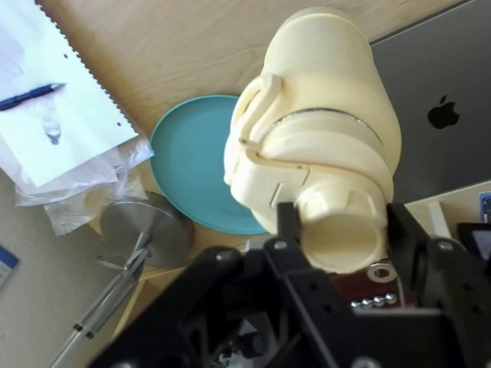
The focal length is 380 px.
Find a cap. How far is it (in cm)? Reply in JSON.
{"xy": [342, 220], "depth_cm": 15.5}
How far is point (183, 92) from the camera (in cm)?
52.9
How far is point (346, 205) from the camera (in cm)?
15.2
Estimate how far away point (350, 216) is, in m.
0.153
